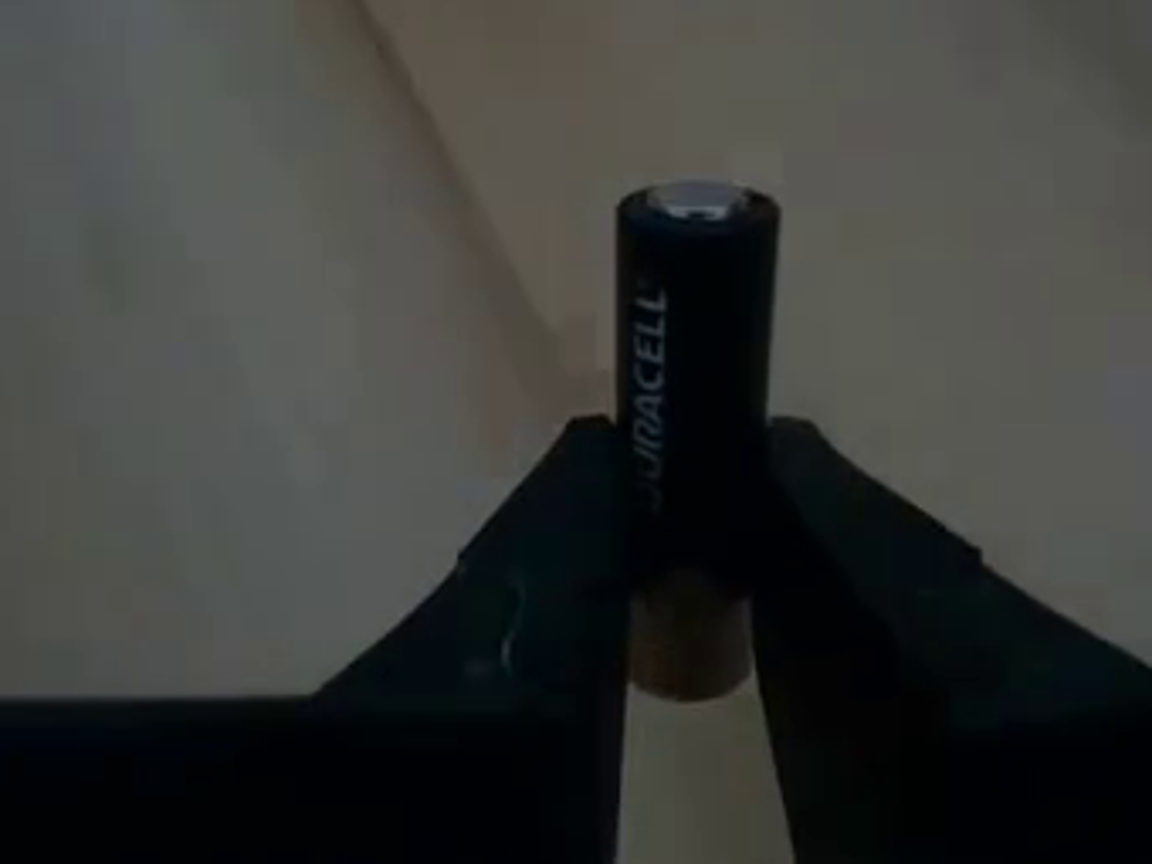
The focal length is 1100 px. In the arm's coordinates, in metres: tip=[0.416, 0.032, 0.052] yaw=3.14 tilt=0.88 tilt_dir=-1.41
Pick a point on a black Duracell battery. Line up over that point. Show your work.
Black Duracell battery: pixel (692, 398)
Spot straight below the gripper: (682, 464)
Gap right in the picture ≈ 0.003 m
Gap up in the picture ≈ -0.001 m
Picture right, in the arm's axes = (cos(yaw), sin(yaw)) = (cos(3.14), sin(3.14)) = (-1.000, 0.002)
Picture up, in the arm's axes = (-sin(yaw), cos(yaw)) = (-0.002, -1.000)
Move = gap right × picture right + gap up × picture up = 0.003 × (-1.000, 0.002) + (-0.001) × (-0.002, -1.000) = (-0.003, 0.001) m
Goal = tip + move = (0.416, 0.032) + (-0.003, 0.001) = (0.413, 0.033) m
Length of the move = √((-0.003)² + 0.001²) = 0.003 m
Lined up before moving (within 0.02 m)? 0.003 < 0.02, so yes
